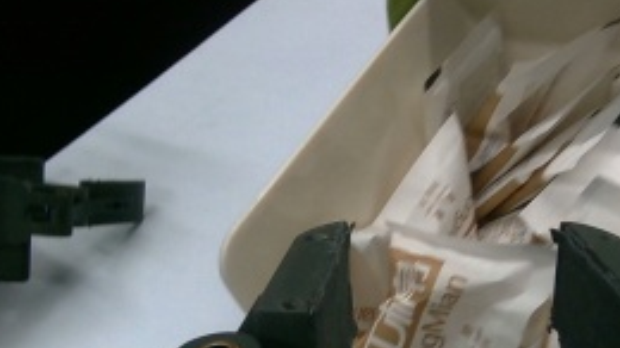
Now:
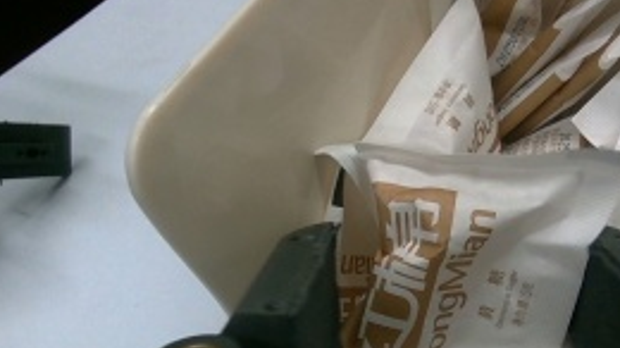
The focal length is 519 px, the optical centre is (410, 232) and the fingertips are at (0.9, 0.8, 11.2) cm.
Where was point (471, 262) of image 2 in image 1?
[448, 313]
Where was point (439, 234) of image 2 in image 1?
[426, 288]
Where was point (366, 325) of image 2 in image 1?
[368, 345]
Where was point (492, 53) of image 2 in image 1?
[473, 156]
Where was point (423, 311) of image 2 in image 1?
[408, 341]
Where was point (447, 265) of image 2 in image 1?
[429, 311]
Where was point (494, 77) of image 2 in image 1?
[475, 173]
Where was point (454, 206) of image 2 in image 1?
[439, 270]
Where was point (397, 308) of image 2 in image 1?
[390, 336]
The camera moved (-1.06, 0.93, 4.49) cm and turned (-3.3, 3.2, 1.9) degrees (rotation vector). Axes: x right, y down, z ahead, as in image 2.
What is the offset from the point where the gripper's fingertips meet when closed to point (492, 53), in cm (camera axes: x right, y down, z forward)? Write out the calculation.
Same point in image 1: (473, 156)
Lens distortion: small
With the camera's turn undone = (473, 156) rotated by (3.3, -3.2, -1.9) degrees = (441, 124)
Disparity in y = 124 − 53 = 71 px
Pixels from centre = 124 − 232 = -108 px
Depth = (focal length × move down − pixels from centre × move ahead) / disparity = (519 × 0.93 − (-108) × 4.49) / 71 = (482.67 − (-484.92)) / 71 = 967.59 / 71 = 13.6 cm
Right of the camera = (x − centre x) × depth / focal length = (492 − 410) × 13.6 / 519 = 2.1 cm
Down from the camera = (y − centre y) × depth / focal length = (53 − 232) × 13.6 / 519 = -4.7 cm
Offset = (right, down, depth) − fingertips = (2.1, -4.7, 13.6) − (0.9, 0.8, 11.2) = (1.2, -5.5, 2.4) cm
Between the fingers? no
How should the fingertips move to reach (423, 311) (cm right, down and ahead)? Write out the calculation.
Same point in image 1: (408, 341)
Lens distortion: small
With the camera's turn undone = (408, 341) rotated by (3.3, -3.2, -1.9) degrees = (382, 311)
Disparity in x = 382 − 423 = -41 px
Pixels from centre = 382 − 410 = -28 px
Depth = (focal length × move right − pixels from centre × move ahead) / disparity = (519 × (-1.06) − (-28) × 4.49) / (-41) = (-550.14 − (-125.72)) / (-41) = -424.42 / (-41) = 10.4 cm
Right of the camera = (x − centre x) × depth / focal length = (423 − 410) × 10.4 / 519 = 0.3 cm
Down from the camera = (y − centre y) × depth / focal length = (311 − 232) × 10.4 / 519 = 1.6 cm
Offset = (right, down, depth) − fingertips = (0.3, 1.6, 10.4) − (0.9, 0.8, 11.2) = (-0.6, 0.8, -0.8) cm
Between the fingers? yes
